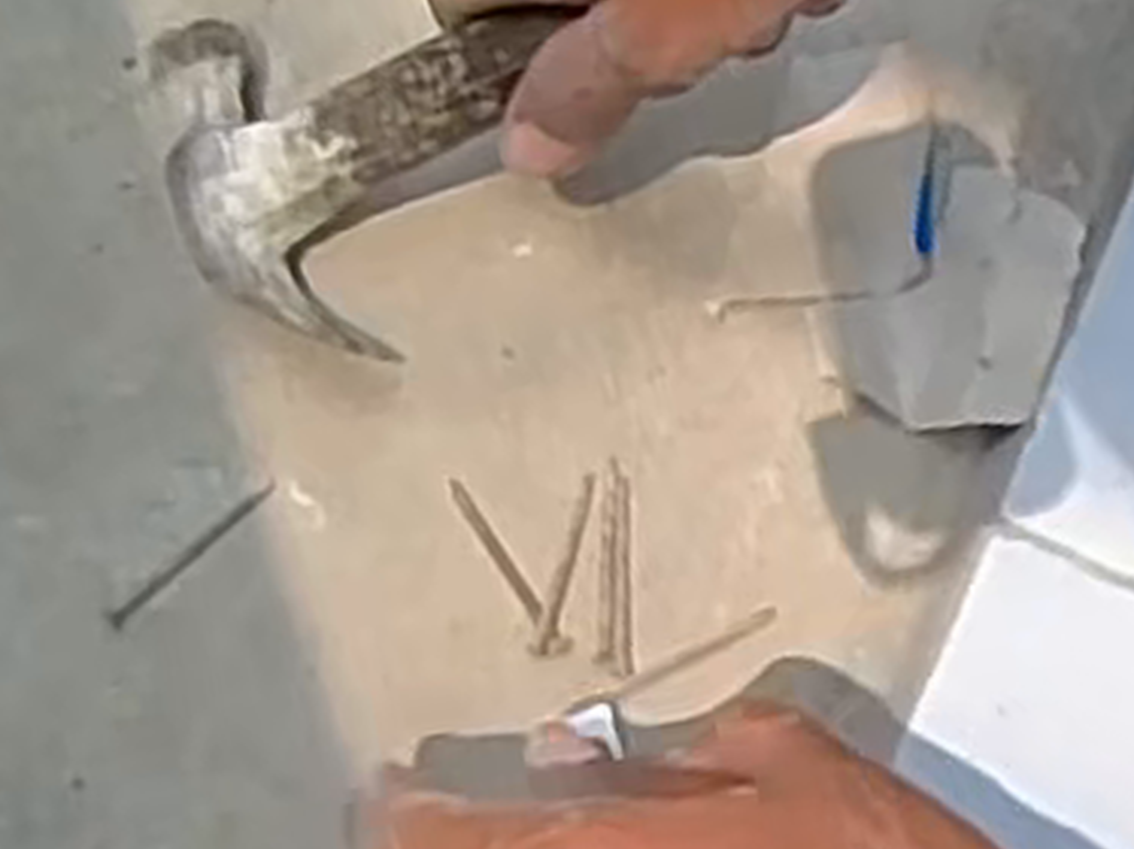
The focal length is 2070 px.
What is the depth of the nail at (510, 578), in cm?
50.2
